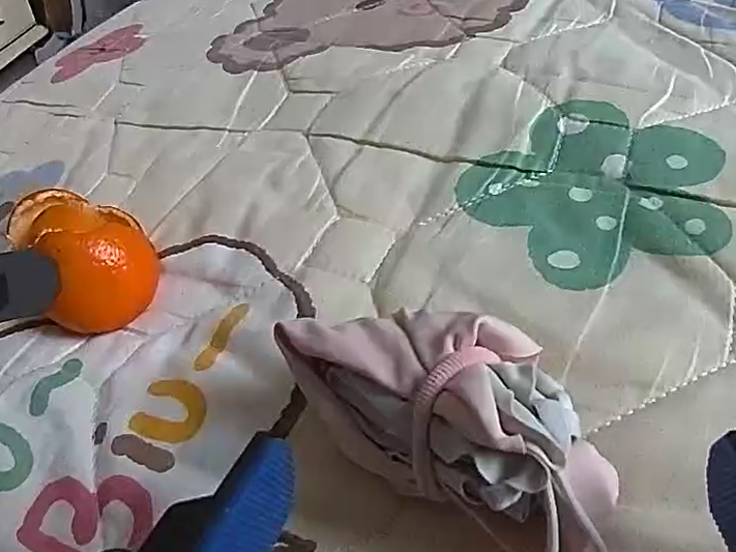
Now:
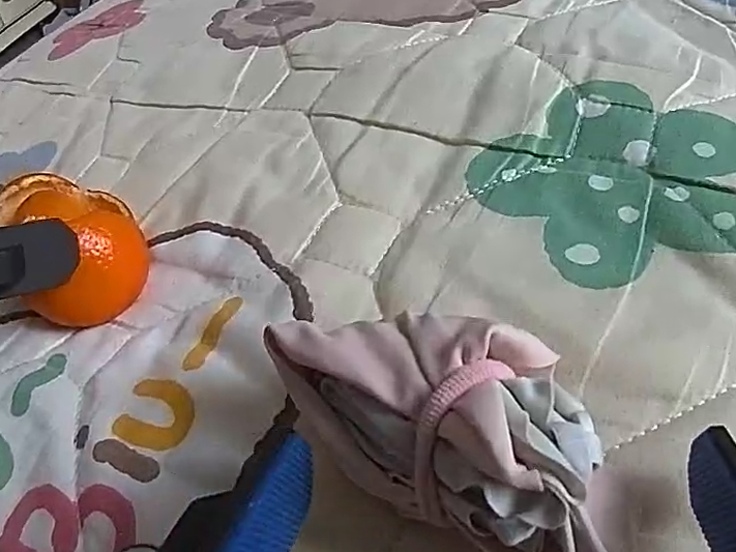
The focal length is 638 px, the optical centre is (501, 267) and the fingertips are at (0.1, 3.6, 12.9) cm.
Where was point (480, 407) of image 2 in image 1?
[470, 386]
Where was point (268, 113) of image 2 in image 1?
[268, 134]
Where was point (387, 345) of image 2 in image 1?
[386, 336]
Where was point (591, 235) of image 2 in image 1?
[572, 242]
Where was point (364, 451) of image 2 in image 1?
[365, 432]
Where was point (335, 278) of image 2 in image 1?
[335, 285]
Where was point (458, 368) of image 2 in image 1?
[450, 353]
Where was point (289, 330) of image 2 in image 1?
[297, 326]
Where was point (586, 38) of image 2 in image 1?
[567, 60]
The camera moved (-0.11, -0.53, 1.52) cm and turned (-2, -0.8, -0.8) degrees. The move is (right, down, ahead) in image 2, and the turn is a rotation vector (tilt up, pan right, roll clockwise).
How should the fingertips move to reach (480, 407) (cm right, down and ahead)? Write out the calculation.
In image 1: (470, 386)
Lens distortion: small
Without the rotation = (470, 386) rotated by (2, 0.8, 0.8) degrees = (478, 363)
Parallax in y = 363 − 407 = -44 px
Pixels from centre = 363 − 267 = 96 px
Depth = (focal length × move down − pixels from centre × move ahead) / parallax = (638 × (-0.53) − 96 × 1.52) / (-44) = (-338.14 − 145.92) / (-44) = -484.06 / (-44) = 11.0 cm
Right of the camera = (x − centre x) × depth / focal length = (480 − 501) × 11.0 / 638 = -0.4 cm
Down from the camera = (y − centre y) × depth / focal length = (407 − 267) × 11.0 / 638 = 2.4 cm
Offset = (right, down, depth) − fingertips = (-0.4, 2.4, 11.0) − (0.1, 3.6, 12.9) = (-0.5, -1.2, -1.9) cm
Is that point where the fingertips would close? maybe
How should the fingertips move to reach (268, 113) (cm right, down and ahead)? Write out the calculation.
In image 1: (268, 134)
Lens distortion: too large to triangulate
Estimated depth ≈ 24.4 cm
Right of the camera ≈ -9.6 cm
Down from the camera ≈ -6.3 cm
Offset = (right, down, depth) − fingertips = (-9.6, -6.3, 24.4) − (0.1, 3.6, 12.9) = (-9.7, -9.9, 11.5) cm
Is that point where the fingertips would close? no
